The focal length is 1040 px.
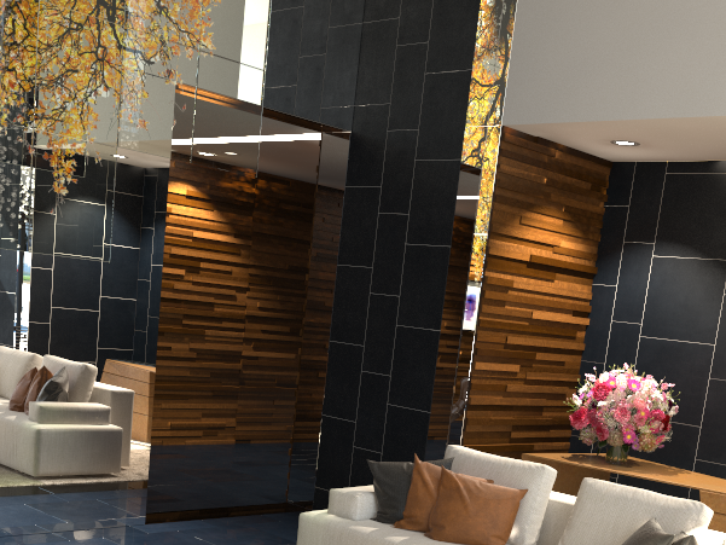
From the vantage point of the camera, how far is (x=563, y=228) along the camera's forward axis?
7.53 meters

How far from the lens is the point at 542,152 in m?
7.27

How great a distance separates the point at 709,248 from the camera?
23.8 ft

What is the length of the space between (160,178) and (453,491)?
2804 millimetres

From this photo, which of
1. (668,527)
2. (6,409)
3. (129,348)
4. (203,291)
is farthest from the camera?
(203,291)

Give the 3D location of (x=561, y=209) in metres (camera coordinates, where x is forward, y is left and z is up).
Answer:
(7.51, -1.38, 0.42)

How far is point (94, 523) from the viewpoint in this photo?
6512mm

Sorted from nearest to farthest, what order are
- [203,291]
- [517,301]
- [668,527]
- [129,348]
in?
1. [668,527]
2. [129,348]
3. [517,301]
4. [203,291]

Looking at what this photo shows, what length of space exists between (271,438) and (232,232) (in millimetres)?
2235

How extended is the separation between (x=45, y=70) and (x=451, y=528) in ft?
9.67

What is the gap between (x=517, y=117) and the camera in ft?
22.7

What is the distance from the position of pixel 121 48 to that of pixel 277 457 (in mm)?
5654

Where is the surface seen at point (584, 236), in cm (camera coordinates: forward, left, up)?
(772, -159, 24)

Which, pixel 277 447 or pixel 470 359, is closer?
pixel 470 359

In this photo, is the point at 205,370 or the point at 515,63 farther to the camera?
the point at 205,370

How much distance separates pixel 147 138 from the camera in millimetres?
5650

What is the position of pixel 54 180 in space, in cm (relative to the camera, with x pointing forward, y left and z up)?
(528, 148, 42)

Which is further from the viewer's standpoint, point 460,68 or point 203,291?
point 203,291

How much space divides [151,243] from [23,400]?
1.29 meters

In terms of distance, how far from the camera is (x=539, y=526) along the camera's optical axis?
5397mm

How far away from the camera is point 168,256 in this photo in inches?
409

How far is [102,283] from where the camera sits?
652 centimetres

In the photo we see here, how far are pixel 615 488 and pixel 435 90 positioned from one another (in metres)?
3.30
